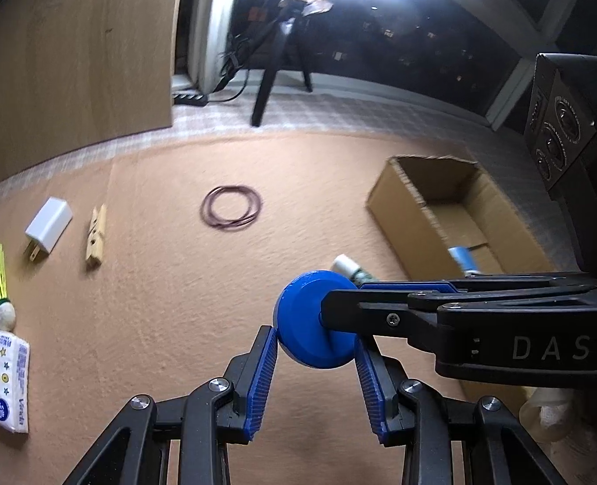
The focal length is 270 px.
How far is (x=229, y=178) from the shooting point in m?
0.265

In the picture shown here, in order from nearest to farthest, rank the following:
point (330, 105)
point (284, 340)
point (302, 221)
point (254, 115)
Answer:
1. point (284, 340)
2. point (302, 221)
3. point (254, 115)
4. point (330, 105)

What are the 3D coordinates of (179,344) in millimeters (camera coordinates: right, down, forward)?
(-83, 68, 164)

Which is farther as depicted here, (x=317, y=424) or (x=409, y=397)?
(x=317, y=424)

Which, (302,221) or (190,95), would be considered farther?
(190,95)

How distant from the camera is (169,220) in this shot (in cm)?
22.1

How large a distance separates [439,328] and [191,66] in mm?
487

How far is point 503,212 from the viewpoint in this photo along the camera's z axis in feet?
0.871

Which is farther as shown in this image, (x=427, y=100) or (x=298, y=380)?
(x=427, y=100)

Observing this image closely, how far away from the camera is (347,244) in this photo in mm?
244

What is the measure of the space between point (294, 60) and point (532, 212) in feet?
1.909

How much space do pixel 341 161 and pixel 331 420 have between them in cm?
28.1

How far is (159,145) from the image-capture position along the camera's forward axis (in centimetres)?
28.1

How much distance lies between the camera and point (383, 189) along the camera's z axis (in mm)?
245

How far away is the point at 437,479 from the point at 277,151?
12.60 inches

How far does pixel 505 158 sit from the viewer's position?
56.4cm

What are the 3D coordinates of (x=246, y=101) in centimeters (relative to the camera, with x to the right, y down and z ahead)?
(-8.5, -22.5, 38.4)

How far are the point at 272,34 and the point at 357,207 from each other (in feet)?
0.940

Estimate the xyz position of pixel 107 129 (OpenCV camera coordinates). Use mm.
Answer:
(-253, -154, 267)

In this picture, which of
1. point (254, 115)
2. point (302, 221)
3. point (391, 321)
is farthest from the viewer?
point (254, 115)

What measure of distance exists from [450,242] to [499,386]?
17.2 centimetres

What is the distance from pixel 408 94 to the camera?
1.832 ft

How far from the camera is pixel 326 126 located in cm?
37.5
